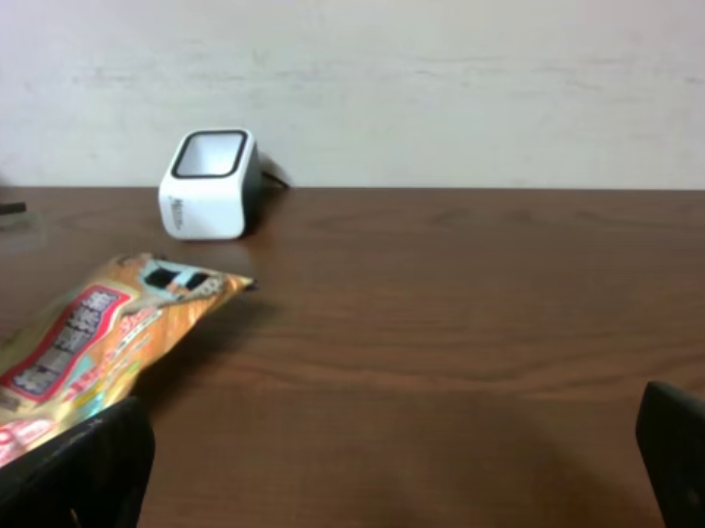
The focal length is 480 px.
Operator: What's the front-to-back distance from point <284, 465> to point <602, 188>, relative to the camera?
Robot: 29.2 cm
Operator: For this image, determine the depth of point <419, 77>.
Robot: 53.5 cm
Operator: Quick one: depth of point <450, 125>?
Robot: 55.7 cm
Operator: Estimate the distance between the camera and point <664, 126>.
Robot: 51.9 cm
Operator: Estimate the distance between the camera and point <16, 377>.
Robot: 30.7 cm
Operator: Distance of point <222, 118> from the lens?
Robot: 59.8 cm
Operator: how far is it point <16, 377> to point <284, 465>
Robot: 17.7 cm
